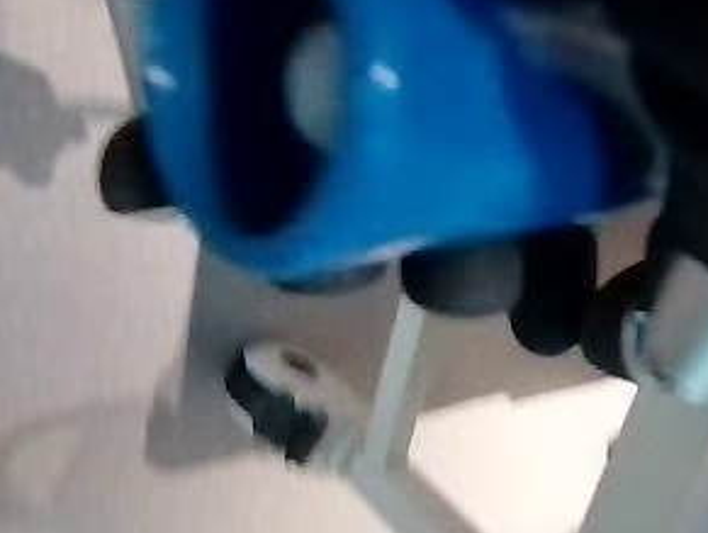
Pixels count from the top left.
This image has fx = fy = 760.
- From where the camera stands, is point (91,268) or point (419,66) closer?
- Point (419,66)
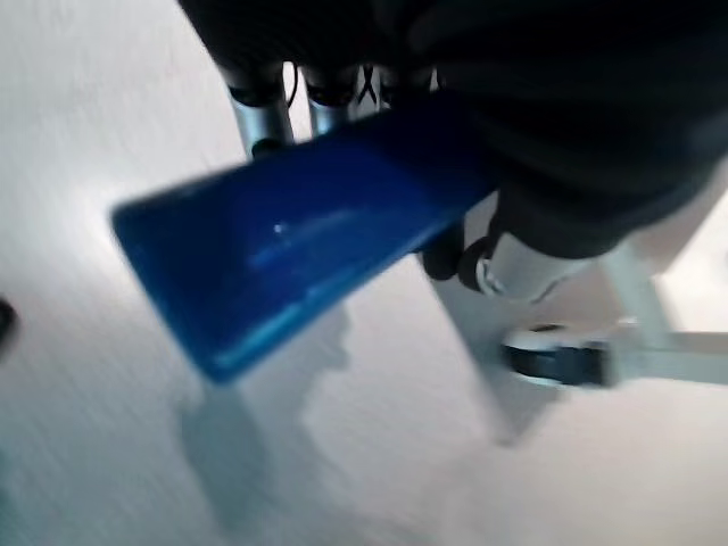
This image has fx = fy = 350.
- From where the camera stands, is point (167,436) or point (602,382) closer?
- Point (167,436)
